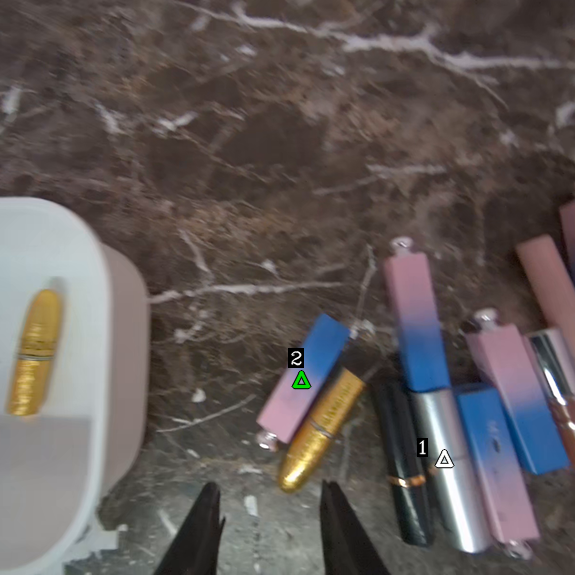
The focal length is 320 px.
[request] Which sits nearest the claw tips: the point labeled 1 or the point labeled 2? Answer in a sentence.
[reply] Looking at the point labeled 1 and the point labeled 2, the one closer to the robot's fingers is the point labeled 2.
